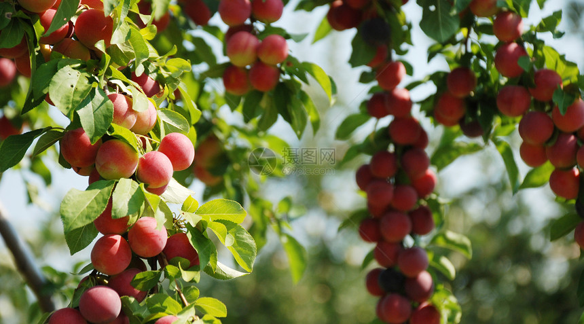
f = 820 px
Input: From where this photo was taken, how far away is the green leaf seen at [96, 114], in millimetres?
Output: ~571 millimetres
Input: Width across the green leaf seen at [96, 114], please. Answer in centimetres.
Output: ~2.5 centimetres
